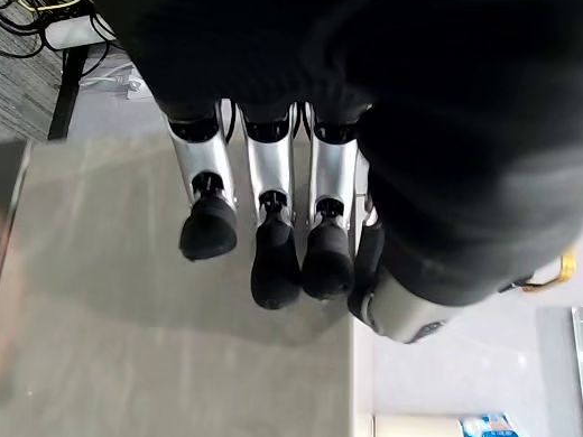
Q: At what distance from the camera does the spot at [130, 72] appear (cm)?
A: 86.4 cm
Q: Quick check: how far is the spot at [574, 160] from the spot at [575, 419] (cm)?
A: 61.3 cm
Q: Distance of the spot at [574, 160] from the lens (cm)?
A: 4.9 cm
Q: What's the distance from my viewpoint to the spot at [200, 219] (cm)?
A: 13.0 cm
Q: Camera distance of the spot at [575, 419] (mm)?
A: 451 mm
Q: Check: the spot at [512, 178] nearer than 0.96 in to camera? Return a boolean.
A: false
